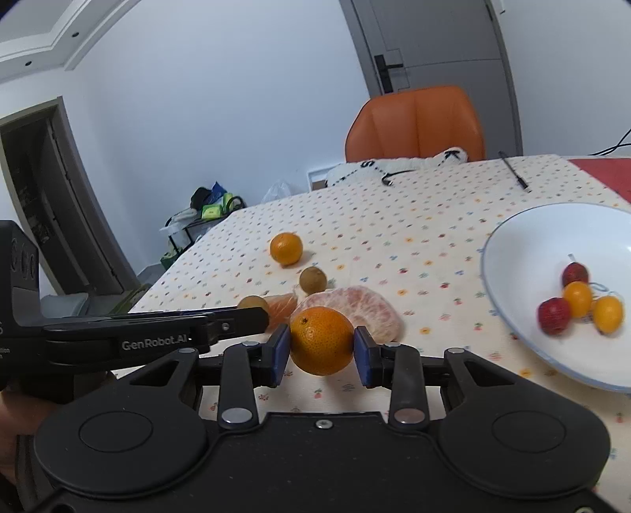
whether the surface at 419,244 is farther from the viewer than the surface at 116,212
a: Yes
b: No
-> b: No
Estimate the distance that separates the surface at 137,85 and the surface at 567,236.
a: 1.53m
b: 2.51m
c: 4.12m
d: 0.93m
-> b: 2.51m
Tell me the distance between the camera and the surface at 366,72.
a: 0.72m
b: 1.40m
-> b: 1.40m
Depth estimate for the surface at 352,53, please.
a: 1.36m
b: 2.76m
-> a: 1.36m
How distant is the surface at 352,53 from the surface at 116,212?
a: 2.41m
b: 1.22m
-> a: 2.41m
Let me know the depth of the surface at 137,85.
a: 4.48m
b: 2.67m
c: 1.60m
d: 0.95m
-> c: 1.60m
